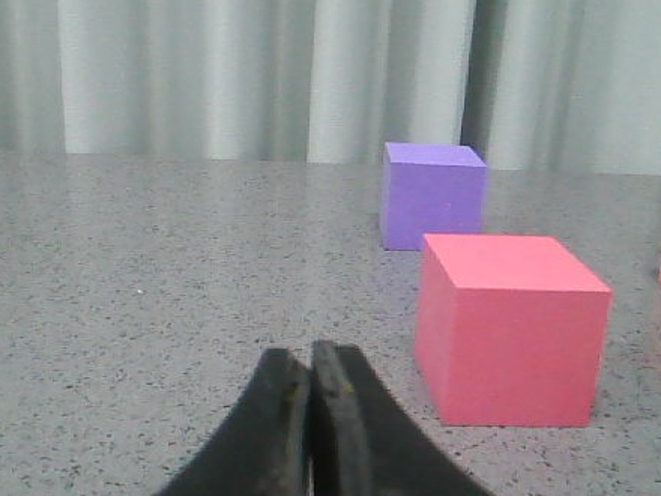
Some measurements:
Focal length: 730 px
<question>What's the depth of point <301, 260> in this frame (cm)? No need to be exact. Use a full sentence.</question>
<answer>Measured from the camera, point <301, 260> is 46 cm away.</answer>
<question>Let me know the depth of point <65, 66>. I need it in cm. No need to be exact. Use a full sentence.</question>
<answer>Point <65, 66> has a depth from the camera of 67 cm.</answer>
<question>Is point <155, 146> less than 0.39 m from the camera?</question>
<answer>nope</answer>
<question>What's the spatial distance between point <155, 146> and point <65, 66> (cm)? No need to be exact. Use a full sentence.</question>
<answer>The distance of point <155, 146> from point <65, 66> is about 11 cm.</answer>
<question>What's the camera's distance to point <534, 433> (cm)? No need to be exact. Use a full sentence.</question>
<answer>Measured from the camera, point <534, 433> is 30 cm away.</answer>
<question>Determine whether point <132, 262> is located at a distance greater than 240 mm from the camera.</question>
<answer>yep</answer>
